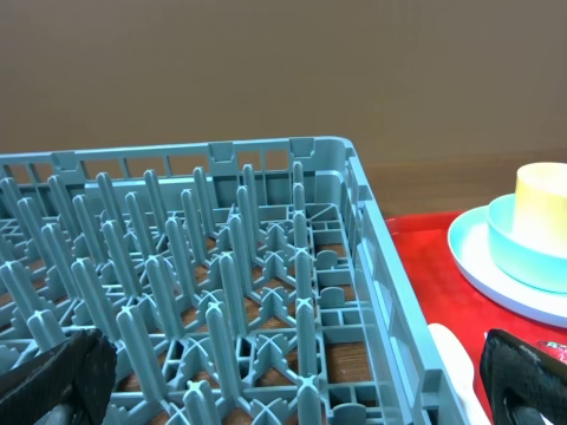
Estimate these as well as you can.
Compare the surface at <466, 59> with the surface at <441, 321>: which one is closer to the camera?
surface at <441, 321>

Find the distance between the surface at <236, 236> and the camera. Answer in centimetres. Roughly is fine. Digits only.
32

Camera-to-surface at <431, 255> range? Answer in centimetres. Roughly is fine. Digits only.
39

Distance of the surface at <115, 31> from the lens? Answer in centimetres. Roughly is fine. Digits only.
50

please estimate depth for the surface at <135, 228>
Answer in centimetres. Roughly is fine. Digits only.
38

